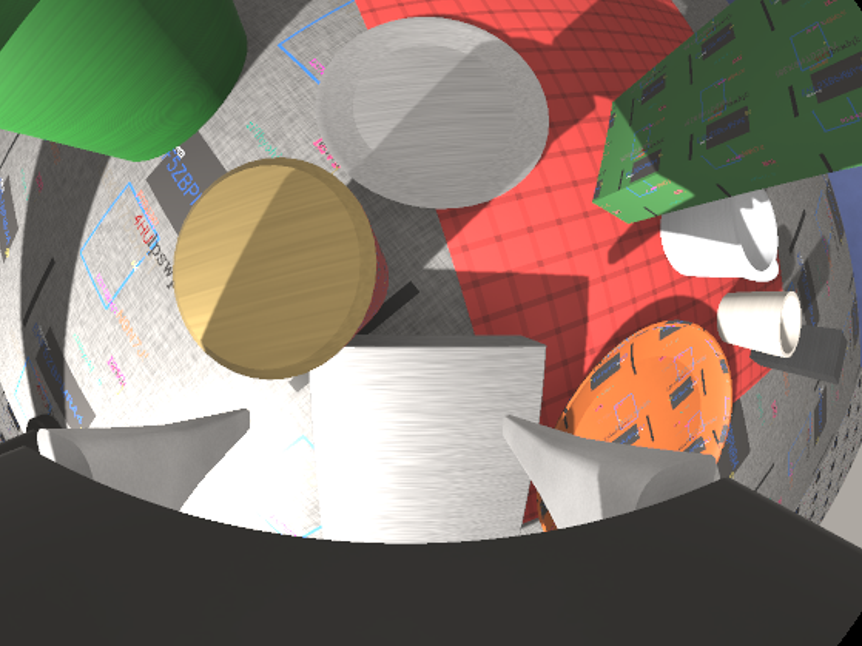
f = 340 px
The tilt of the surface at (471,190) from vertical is 67 degrees.
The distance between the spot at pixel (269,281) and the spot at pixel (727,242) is 25 cm.
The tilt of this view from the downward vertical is 8 degrees.
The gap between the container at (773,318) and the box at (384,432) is 20 cm.
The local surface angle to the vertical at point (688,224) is 2 degrees.
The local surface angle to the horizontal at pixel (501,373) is 0 degrees.
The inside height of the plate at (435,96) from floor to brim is 1 cm.
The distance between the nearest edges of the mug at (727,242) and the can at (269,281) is 21 cm.
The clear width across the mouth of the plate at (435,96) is 15 cm.
